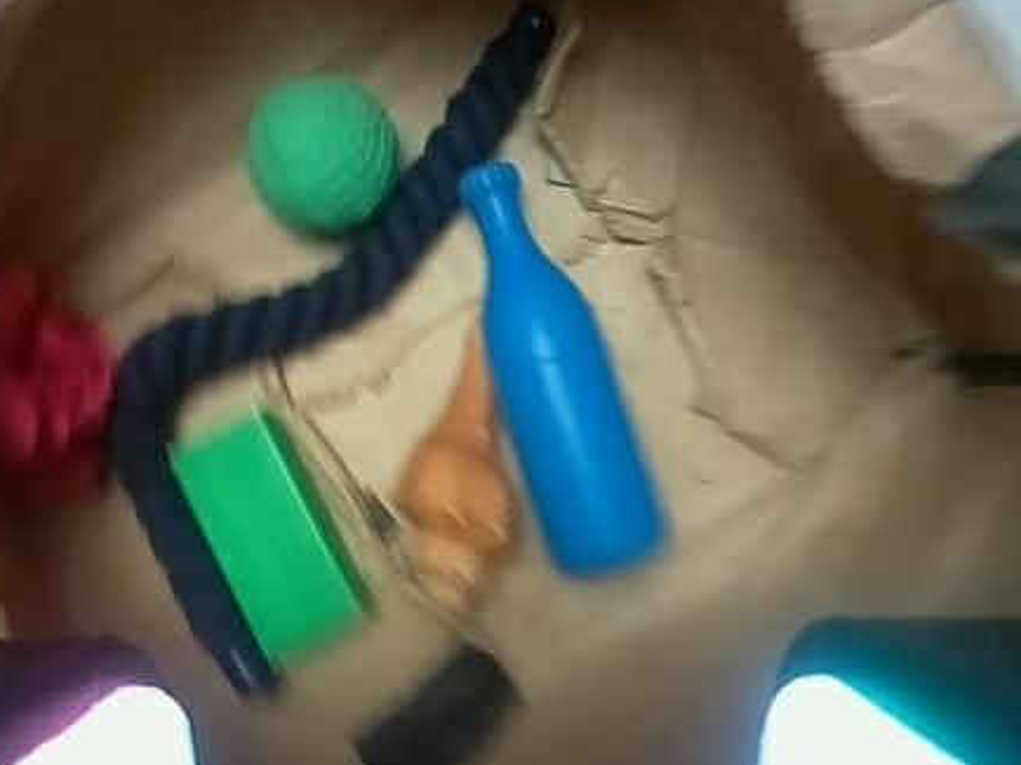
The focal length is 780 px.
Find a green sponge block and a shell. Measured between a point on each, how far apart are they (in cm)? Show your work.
Green sponge block: at (274, 540), depth ~ 20.4 cm
Shell: at (462, 481), depth ~ 20.1 cm
Difference across the image ~ 5.2 cm
Depth difference = 20.4 - 20.1 = 0.3 cm
Total distance = sqrt(difference across the image**2 + depth difference**2) = sqrt(5.2**2 + 0.3**2) = 5.2 cm
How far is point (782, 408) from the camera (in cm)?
22.2
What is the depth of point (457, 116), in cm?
21.8
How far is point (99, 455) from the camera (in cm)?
21.5
